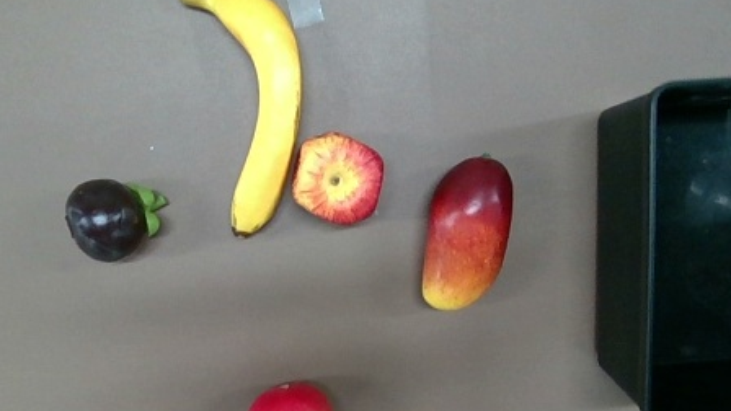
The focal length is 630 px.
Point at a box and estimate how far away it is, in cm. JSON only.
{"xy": [723, 248], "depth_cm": 53.5}
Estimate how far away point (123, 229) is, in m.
0.470
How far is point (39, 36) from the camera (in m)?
0.479
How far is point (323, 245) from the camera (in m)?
0.524
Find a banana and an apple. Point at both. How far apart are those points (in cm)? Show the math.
Banana: pixel (248, 13), depth ≈ 45.2 cm
Apple: pixel (338, 175), depth ≈ 45.5 cm
Difference across the image ≈ 13.2 cm
Depth difference = 45.5 - 45.2 = 0.3 cm
Total distance = √(difference across the image² + depth difference²) = √(13.2² + 0.3²) = 13.2 cm
